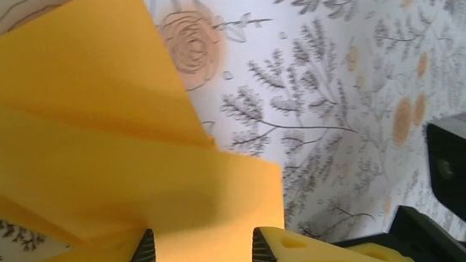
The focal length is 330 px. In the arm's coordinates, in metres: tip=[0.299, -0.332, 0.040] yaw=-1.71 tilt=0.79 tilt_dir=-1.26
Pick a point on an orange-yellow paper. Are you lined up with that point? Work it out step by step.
Orange-yellow paper: at (63, 130)
Going straight down, the gripper lands at: (169, 223)
Offset right in the picture: about -0.031 m
Offset up in the picture: about 0.034 m
Picture right, in the arm's axes = (cos(yaw), sin(yaw)) = (cos(-1.71), sin(-1.71)) = (-0.139, -0.990)
Picture up, in the arm's axes = (-sin(yaw), cos(yaw)) = (0.990, -0.139)
Move = offset right * picture right + offset up * picture up = -0.031 * (-0.139, -0.990) + 0.034 * (0.990, -0.139) = (0.038, 0.026) m
Target = tip + move = (0.299, -0.332) + (0.038, 0.026) = (0.337, -0.306) m
Distance to move = sqrt(0.038^2 + 0.026^2) = 0.046 m
Lined up (within 0.02 m)? 0.046 >= 0.02, so no
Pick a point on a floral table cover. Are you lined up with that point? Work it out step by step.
Floral table cover: at (311, 30)
Going straight down, the gripper lands at: (169, 223)
Offset right in the picture: about 0.091 m
Offset up in the picture: about 0.067 m
Picture right, in the arm's axes = (cos(yaw), sin(yaw)) = (cos(-1.71), sin(-1.71)) = (-0.139, -0.990)
Picture up, in the arm's axes = (-sin(yaw), cos(yaw)) = (0.990, -0.139)
Move = offset right * picture right + offset up * picture up = 0.091 * (-0.139, -0.990) + 0.067 * (0.990, -0.139) = (0.054, -0.099) m
Target = tip + move = (0.299, -0.332) + (0.054, -0.099) = (0.353, -0.431) m
Distance to move = sqrt(0.054^2 + (-0.099)^2) = 0.113 m
Lined up (within 0.02 m)? 0.113 >= 0.02, so no
